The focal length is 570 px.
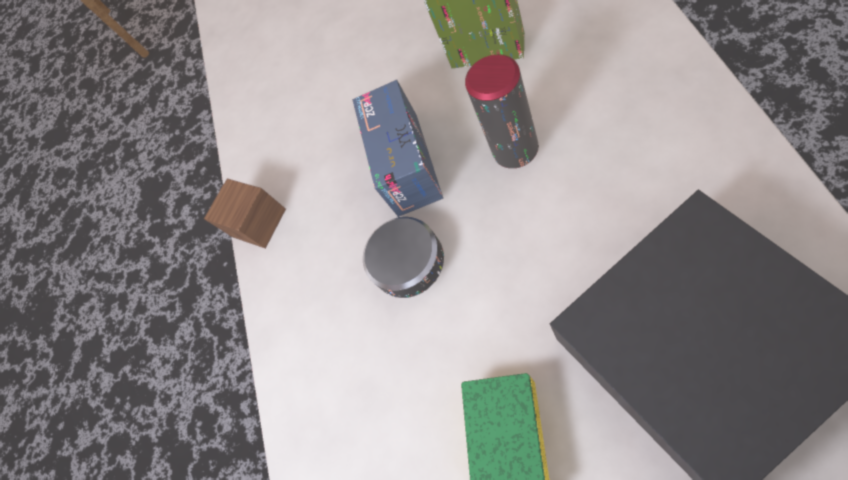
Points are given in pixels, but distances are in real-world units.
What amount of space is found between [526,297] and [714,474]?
0.224 m

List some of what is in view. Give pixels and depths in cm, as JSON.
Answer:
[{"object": "block", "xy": [246, 213], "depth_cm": 66.0}, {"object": "can", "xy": [403, 257], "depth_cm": 59.5}]

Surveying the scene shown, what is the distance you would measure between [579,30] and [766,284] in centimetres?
38.1

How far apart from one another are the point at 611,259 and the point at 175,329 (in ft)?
4.071

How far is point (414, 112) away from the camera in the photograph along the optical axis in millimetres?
696

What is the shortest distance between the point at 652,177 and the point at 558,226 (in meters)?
0.107

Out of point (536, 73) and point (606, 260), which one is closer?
point (606, 260)

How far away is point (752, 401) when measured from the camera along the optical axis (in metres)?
0.423

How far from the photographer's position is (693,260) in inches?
18.78

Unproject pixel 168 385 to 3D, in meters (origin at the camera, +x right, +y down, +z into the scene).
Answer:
(-0.631, 0.360, 1.398)

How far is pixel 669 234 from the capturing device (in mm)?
492

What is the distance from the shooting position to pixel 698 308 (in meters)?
0.461

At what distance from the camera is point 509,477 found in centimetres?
47.6

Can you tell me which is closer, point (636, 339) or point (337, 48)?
point (636, 339)

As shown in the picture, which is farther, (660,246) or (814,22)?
(814,22)

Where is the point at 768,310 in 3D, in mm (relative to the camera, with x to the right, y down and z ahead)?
(270, 55, 444)

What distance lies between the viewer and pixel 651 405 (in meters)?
0.443

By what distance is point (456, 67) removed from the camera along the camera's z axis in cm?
72.0
